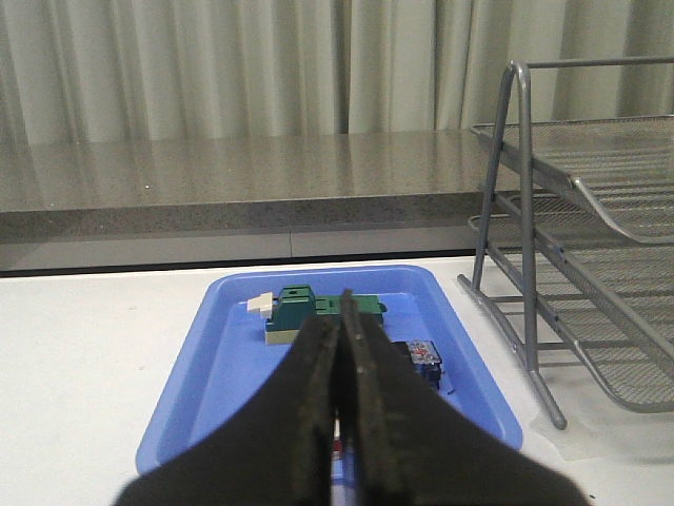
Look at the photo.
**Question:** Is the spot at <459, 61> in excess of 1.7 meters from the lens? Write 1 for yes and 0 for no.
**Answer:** 0

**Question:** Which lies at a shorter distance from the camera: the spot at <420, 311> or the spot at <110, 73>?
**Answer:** the spot at <420, 311>

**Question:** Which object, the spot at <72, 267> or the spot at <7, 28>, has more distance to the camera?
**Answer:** the spot at <7, 28>

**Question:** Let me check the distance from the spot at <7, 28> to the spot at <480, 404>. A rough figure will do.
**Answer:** about 1.20 meters

